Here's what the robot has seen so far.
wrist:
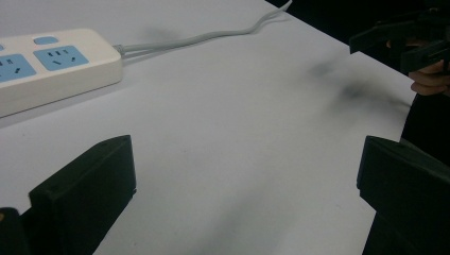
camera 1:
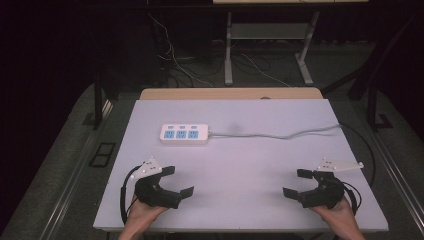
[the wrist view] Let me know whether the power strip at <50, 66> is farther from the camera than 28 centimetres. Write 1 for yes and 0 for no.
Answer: 0
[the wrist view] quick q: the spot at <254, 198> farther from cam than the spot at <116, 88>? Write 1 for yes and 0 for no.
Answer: 0
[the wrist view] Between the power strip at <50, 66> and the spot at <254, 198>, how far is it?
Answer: 20.9 centimetres
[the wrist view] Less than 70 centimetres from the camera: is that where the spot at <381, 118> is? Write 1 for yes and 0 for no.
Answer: 1
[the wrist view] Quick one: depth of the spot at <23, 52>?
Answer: 20.1 centimetres
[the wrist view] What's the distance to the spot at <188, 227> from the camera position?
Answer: 16.4 centimetres
